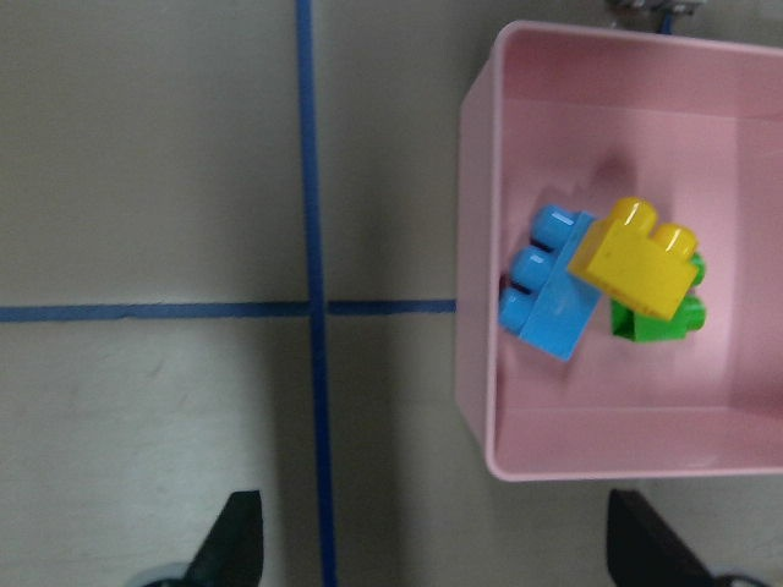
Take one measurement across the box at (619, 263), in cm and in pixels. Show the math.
Real span: about 23.7 cm
Opposite edges: (619, 32), (619, 477)
Apparent span = 477 - 32 = 445 px
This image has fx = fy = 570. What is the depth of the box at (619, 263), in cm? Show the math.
Distance from the camera = focal length * real span / apparent span = 570 * 23.7 / 445 = 30.4 cm
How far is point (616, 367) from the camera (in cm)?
41.8
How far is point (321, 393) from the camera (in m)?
0.392
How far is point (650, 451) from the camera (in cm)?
34.1
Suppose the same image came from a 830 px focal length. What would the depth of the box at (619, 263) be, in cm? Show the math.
Distance from the camera = focal length * real span / apparent span = 830 * 23.7 / 445 = 44.2 cm
